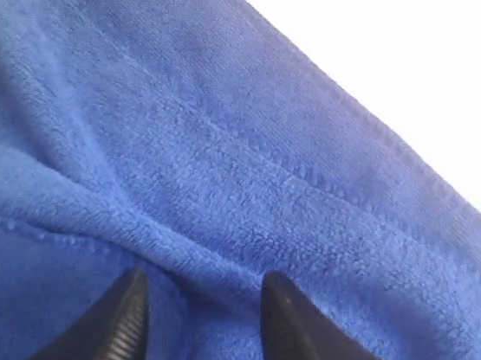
**Question:** Must the jaws be moved left so they line up with the blue towel at (160,136)?
Options: Yes | No
**Answer:** Yes

**Question:** In the gripper frame, how far must I translate up or down so I'm aligned with the blue towel at (160,136)?
Options: 3.9 centimeters up | 3.9 centimeters down
**Answer:** 3.9 centimeters up

**Question:** How much reach is still needed along the approach axis to get level with the blue towel at (160,136)?
Options: 3.5 centimeters | 1.1 centimeters | 2.4 centimeters | 1.6 centimeters
**Answer:** 3.5 centimeters

